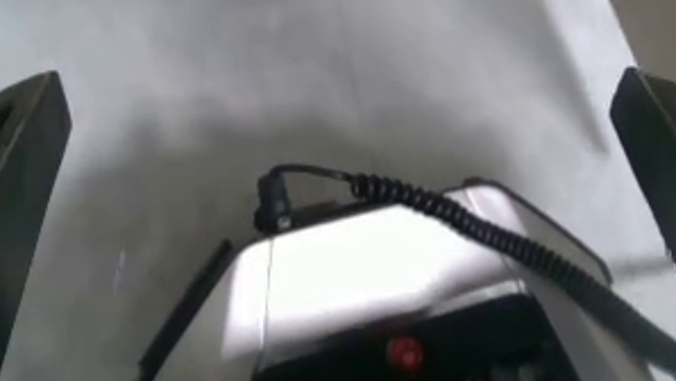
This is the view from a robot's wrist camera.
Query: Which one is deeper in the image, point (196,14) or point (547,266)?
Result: point (196,14)
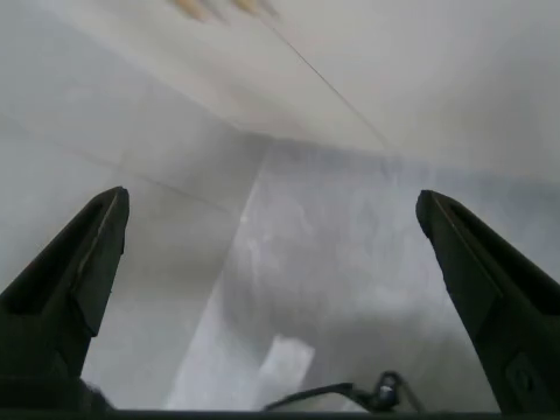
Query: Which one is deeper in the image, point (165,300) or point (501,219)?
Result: point (165,300)
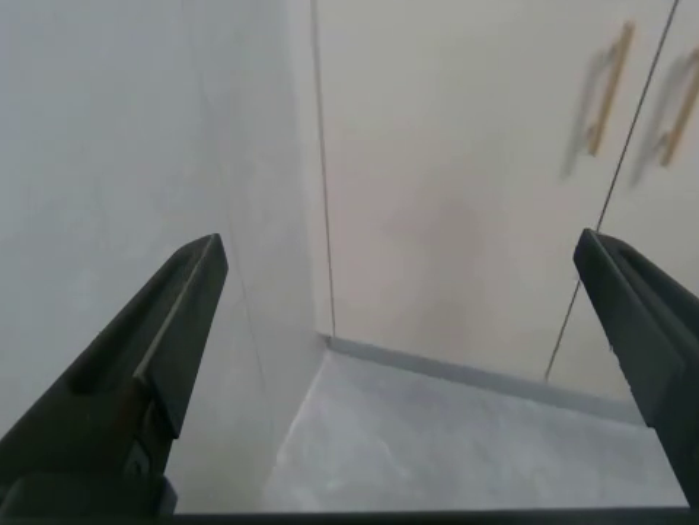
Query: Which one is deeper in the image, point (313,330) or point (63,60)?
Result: point (313,330)
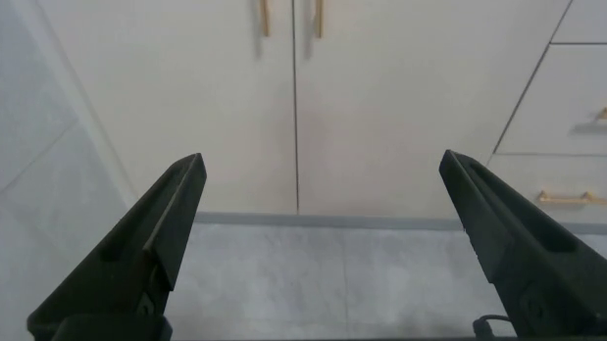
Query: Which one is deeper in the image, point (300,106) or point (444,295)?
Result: point (444,295)
